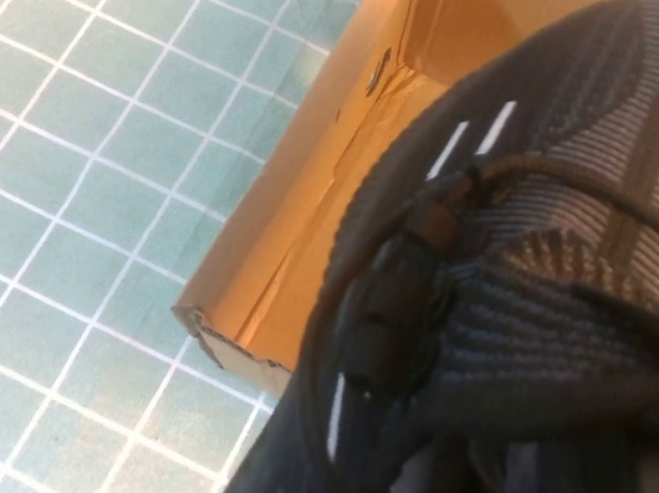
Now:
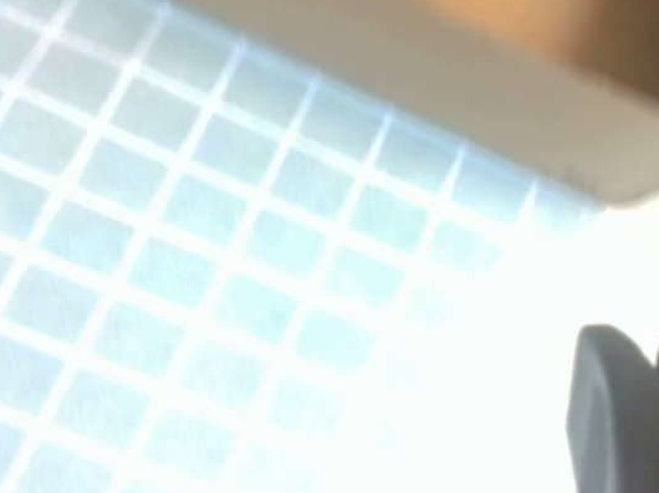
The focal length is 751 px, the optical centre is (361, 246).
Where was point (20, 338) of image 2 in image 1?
out of view
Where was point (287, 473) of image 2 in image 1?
out of view
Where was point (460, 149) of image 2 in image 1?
out of view
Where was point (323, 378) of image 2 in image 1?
out of view
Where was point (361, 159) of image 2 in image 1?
out of view
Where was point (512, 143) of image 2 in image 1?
out of view
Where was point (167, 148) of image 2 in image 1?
out of view
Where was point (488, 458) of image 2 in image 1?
out of view
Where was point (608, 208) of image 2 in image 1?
out of view
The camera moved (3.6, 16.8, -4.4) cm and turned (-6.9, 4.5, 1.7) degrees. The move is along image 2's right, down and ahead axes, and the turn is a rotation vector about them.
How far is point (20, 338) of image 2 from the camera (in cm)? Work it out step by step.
Same point in image 1: out of view, so can't triangulate
Depth ~ 39.4 cm
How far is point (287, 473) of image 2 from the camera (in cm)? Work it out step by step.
Same point in image 1: out of view, so can't triangulate
Depth ~ 40.0 cm
